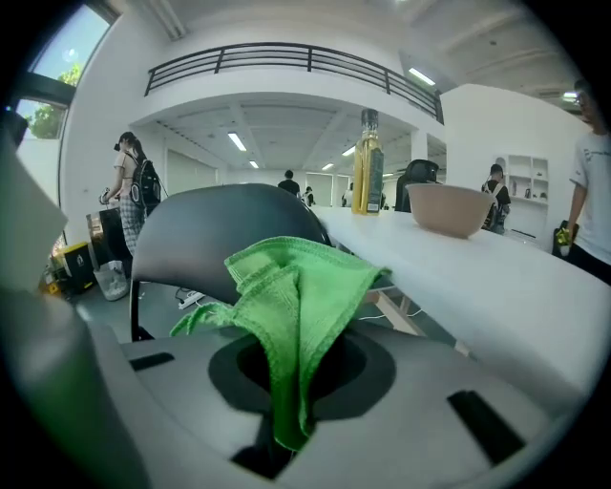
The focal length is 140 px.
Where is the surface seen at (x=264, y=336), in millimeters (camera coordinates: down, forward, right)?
(61, 82, -26)

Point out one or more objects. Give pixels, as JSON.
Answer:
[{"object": "crumpled green woven cloth", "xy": [300, 287]}]

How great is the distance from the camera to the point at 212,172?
487.5 centimetres

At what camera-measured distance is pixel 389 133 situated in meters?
2.606

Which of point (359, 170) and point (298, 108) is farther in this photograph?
point (298, 108)

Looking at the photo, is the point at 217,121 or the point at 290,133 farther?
the point at 290,133

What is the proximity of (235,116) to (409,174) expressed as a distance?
3.155 metres

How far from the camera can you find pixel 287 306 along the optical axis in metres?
0.088

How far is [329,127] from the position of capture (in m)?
2.664

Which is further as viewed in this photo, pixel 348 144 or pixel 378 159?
pixel 348 144

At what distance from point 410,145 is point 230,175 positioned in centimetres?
669.1

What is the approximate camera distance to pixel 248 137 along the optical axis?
324.1cm

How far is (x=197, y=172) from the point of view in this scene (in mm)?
3878

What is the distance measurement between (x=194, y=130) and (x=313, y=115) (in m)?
2.832

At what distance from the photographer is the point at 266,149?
13.853 ft

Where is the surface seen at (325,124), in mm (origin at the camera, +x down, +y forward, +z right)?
(-2656, 2690, 451)

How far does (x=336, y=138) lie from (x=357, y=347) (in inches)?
174.42

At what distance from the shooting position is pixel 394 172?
16.378ft
